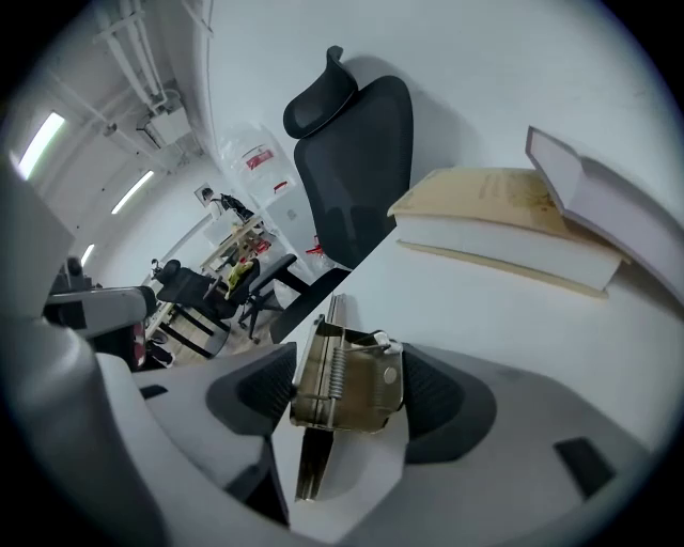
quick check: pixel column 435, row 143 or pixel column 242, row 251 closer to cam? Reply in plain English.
Going with pixel column 435, row 143.
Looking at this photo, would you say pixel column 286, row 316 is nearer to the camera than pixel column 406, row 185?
No
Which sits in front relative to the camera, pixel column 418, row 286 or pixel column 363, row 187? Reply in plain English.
Going with pixel column 418, row 286.
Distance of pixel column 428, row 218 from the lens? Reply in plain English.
About 145 millimeters from the camera.
